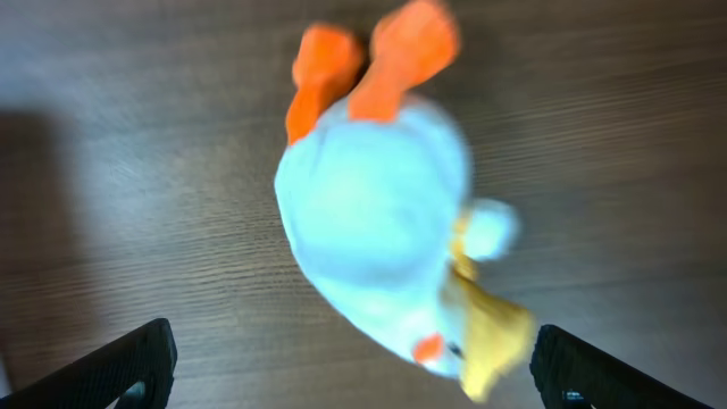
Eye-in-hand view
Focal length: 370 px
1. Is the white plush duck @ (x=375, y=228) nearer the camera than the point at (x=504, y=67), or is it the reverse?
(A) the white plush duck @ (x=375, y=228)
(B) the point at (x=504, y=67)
(A) the white plush duck @ (x=375, y=228)
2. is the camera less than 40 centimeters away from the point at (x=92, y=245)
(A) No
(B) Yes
(B) Yes
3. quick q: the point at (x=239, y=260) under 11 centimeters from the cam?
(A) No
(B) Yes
(A) No
